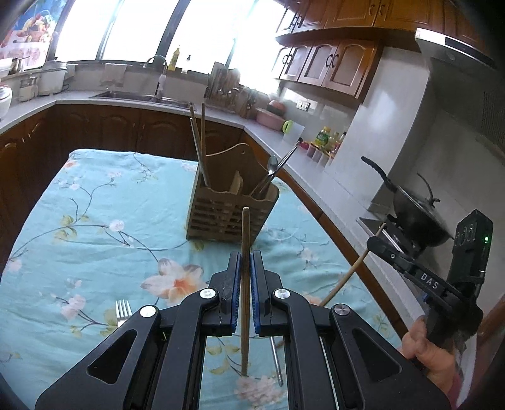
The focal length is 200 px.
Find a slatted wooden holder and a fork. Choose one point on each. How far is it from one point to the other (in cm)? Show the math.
Slatted wooden holder: pixel (214, 215), depth: about 34.5 cm
Fork: pixel (123, 311), depth: about 20.0 cm
Offset in the image plane: about 16.9 cm
Depth offset = 34.5 - 20.0 = 14.5 cm
Distance = sqrt(offset in the image plane^2 + depth offset^2) = sqrt(16.9^2 + 14.5^2) = 22.3 cm
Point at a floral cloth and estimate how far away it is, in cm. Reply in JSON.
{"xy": [104, 235], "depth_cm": 28.2}
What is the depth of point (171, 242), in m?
0.341
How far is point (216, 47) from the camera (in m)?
1.417
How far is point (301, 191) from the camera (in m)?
0.741
